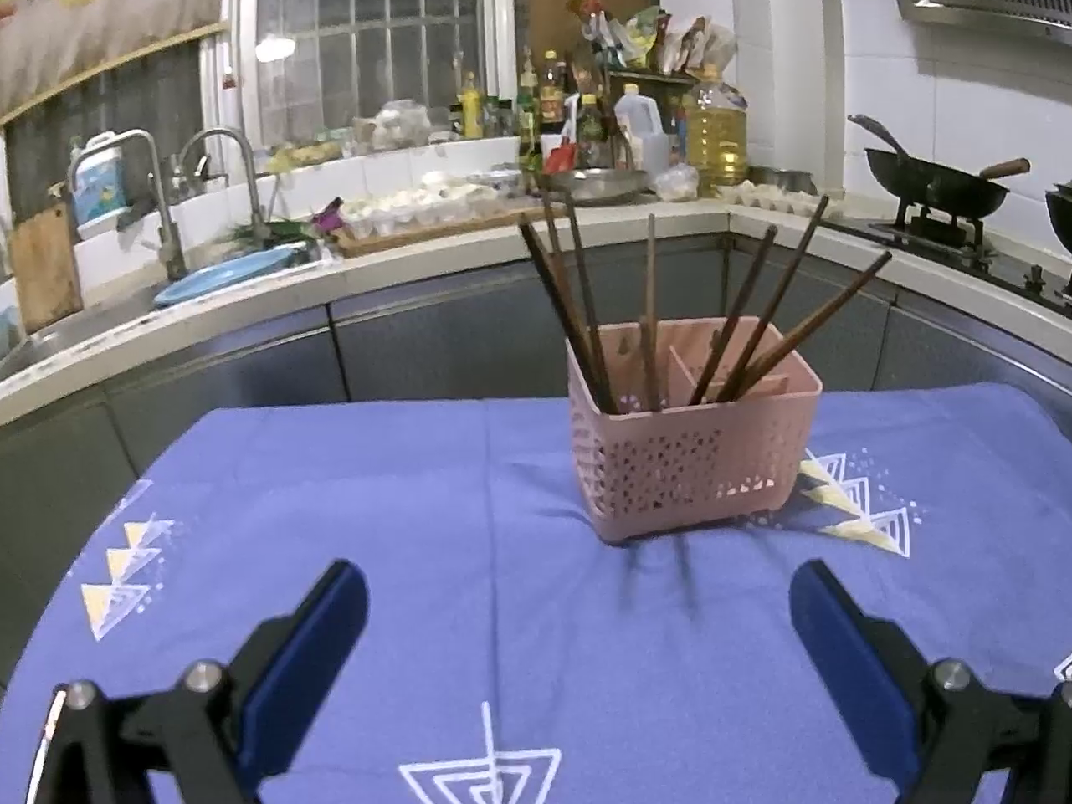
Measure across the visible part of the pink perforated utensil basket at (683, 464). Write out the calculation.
Actual size ≈ 14.9 cm
Opposite edges: (690, 319), (703, 522)
Apparent size = √((703 − 690)² + (522 − 319)²) = 203 px
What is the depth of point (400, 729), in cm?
22.9
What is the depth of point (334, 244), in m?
0.764
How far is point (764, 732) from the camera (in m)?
0.226
